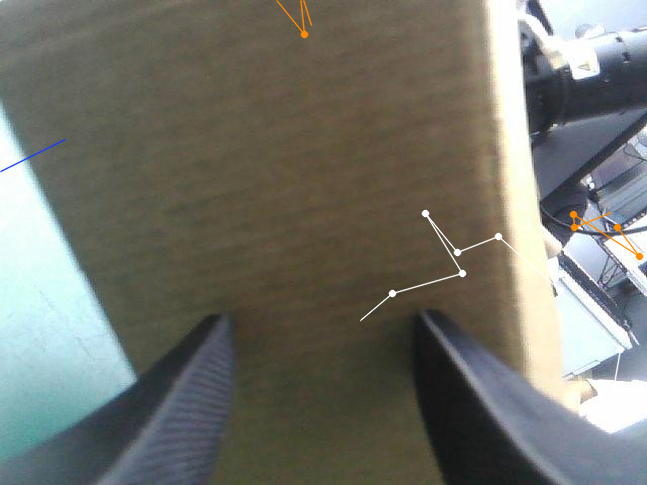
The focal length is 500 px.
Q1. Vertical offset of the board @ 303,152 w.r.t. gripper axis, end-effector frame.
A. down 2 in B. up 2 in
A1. B

